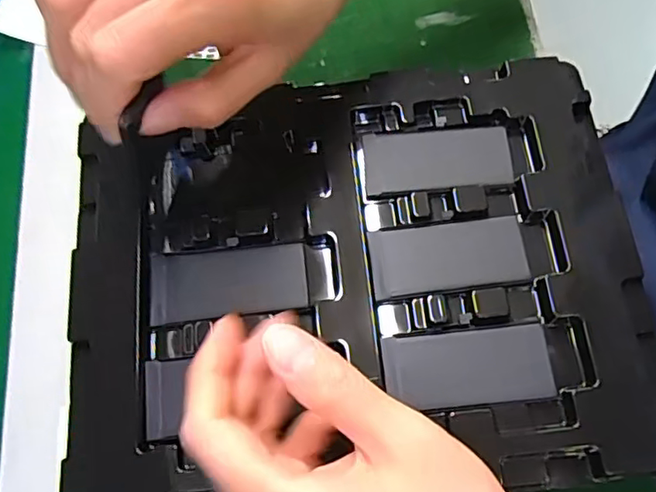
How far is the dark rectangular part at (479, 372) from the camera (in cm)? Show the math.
Endpoints: (384, 377), (549, 360)
Real size ≈ 7.7 cm
Size in the image = √((549 - 384)² + (377 - 360)²) = 166 px
Focal length ≈ 570 px
Depth = focal length · real size / size in the image = 570 · 7.7 / 166 = 26.4 cm
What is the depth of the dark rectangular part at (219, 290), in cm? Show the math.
Endpoints: (149, 291), (306, 278)
Real size ≈ 7.8 cm
Size in the image = √((306 - 149)² + (291 - 278)²) = 158 px
Depth = focal length · real size / size in the image = 570 · 7.8 / 158 = 28.1 cm
